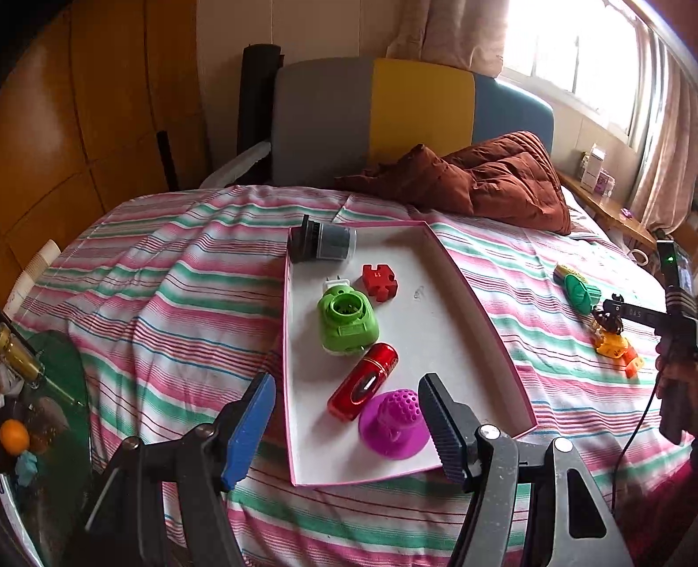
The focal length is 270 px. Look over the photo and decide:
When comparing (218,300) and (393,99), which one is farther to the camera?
(393,99)

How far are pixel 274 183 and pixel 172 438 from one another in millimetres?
1039

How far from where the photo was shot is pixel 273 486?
5.90 inches

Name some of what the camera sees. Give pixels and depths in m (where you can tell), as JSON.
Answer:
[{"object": "dark cylinder", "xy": [324, 244], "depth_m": 0.311}, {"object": "brown quilt", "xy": [489, 178]}, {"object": "red capsule", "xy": [364, 383], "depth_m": 0.194}, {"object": "toy", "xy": [611, 336]}, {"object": "cluttered side table", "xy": [21, 394]}]

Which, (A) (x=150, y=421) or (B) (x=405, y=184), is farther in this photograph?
(B) (x=405, y=184)

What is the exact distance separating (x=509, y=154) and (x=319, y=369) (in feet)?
2.342

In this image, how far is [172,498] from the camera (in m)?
0.127

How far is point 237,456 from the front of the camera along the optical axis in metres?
0.067

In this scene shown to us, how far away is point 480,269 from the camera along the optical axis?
13.55 inches

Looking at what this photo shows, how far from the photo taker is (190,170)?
1105 millimetres

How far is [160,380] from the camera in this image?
0.207 meters

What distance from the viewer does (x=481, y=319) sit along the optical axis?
247mm

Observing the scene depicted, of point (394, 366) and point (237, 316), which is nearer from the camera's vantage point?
point (394, 366)

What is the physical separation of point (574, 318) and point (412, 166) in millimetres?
358

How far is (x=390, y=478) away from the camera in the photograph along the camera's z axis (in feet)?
0.446

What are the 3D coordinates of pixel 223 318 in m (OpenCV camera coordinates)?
(-0.139, 0.037, 0.276)

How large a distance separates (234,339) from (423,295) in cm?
21.0

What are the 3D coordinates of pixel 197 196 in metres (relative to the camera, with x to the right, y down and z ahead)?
(-0.346, -0.207, 0.534)
